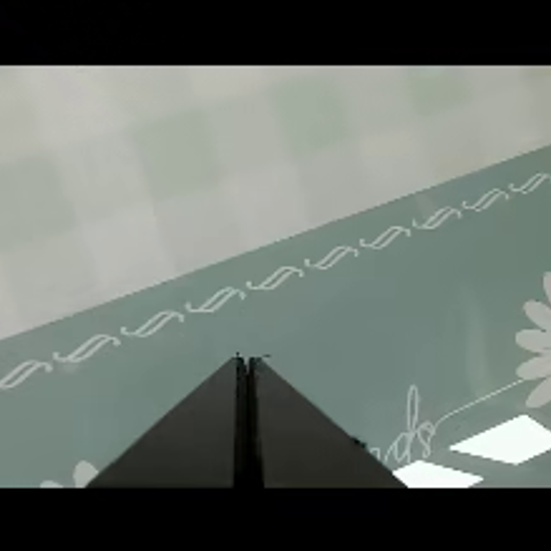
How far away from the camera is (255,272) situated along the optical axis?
327 millimetres

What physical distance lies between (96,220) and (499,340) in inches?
9.88

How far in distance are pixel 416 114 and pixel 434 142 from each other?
19 mm

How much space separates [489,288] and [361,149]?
0.389ft

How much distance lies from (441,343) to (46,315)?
0.23 m

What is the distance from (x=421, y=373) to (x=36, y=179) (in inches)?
9.42

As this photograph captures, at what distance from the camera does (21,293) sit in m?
0.29

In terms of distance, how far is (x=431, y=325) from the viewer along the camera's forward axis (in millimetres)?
363

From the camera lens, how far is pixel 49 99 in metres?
0.29

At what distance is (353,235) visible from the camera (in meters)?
0.35

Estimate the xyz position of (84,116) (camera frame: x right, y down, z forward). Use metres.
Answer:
(-0.095, -0.079, 0.298)

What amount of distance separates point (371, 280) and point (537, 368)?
131 mm

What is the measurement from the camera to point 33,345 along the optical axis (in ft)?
0.96

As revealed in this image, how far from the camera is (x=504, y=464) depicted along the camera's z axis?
1.259 feet

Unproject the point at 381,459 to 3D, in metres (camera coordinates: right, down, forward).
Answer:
(0.062, 0.108, 0.356)

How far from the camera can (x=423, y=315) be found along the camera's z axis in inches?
14.22

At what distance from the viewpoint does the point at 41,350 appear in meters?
0.29

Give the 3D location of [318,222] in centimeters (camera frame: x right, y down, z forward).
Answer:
(2.4, -2.9, 33.9)
